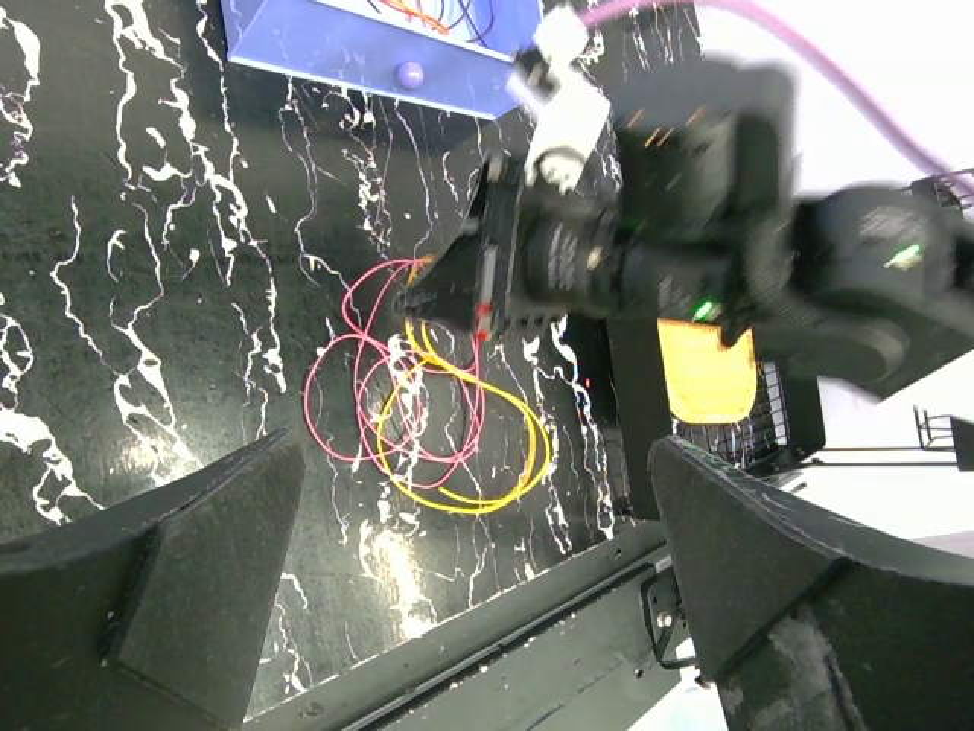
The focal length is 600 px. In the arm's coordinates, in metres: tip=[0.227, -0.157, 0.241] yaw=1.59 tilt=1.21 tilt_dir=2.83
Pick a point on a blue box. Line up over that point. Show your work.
Blue box: at (353, 44)
Where the gripper would land: (204, 473)
Offset right in the picture ≈ 0.044 m
Offset up in the picture ≈ 0.263 m
Picture right, in the arm's axes = (cos(yaw), sin(yaw)) = (cos(1.59), sin(1.59)) = (-0.019, 1.000)
Picture up, in the arm's axes = (-sin(yaw), cos(yaw)) = (-1.000, -0.019)
Move = offset right × picture right + offset up × picture up = 0.044 × (-0.019, 1.000) + 0.263 × (-1.000, -0.019) = (-0.264, 0.039) m
Goal = tip + move = (0.227, -0.157) + (-0.264, 0.039) = (-0.037, -0.118) m
Length of the move = √((-0.264)² + 0.039²) = 0.267 m
Lined up already (within 0.02 m)? 0.267 ≥ 0.02, so no
